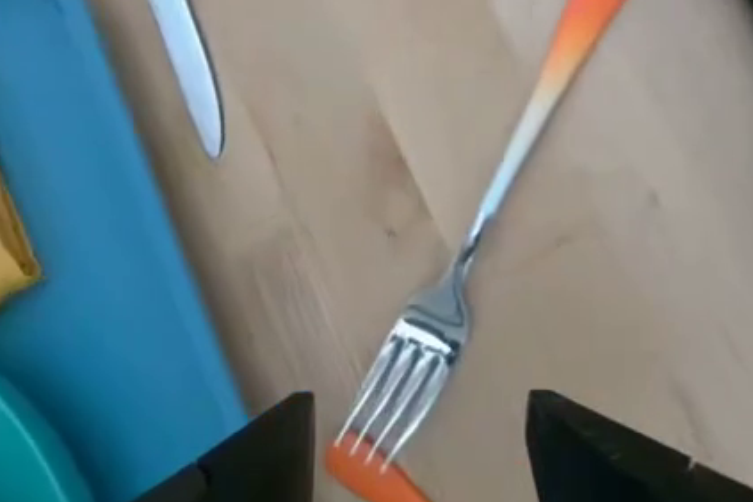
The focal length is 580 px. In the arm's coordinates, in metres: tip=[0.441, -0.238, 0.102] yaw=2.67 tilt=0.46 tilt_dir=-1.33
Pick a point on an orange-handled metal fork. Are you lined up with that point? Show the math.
Orange-handled metal fork: at (438, 312)
Spot straight below the gripper: (479, 363)
Error right in the image ≈ -0.015 m
Error up in the image ≈ 0.018 m
Image right, in the arm's axes = (cos(yaw), sin(yaw)) = (cos(2.67), sin(2.67)) = (-0.891, 0.454)
Image up, in the arm's axes = (-sin(yaw), cos(yaw)) = (-0.454, -0.891)
Move = error right × image right + error up × image up = -0.015 × (-0.891, 0.454) + 0.018 × (-0.454, -0.891) = (0.005, -0.023) m
New position = tip + move = (0.441, -0.238) + (0.005, -0.023) = (0.446, -0.261) m
Distance to move = √(0.005² + (-0.023)²) = 0.024 m
Lined up (within 0.02 m)? 0.024 ≥ 0.02, so no
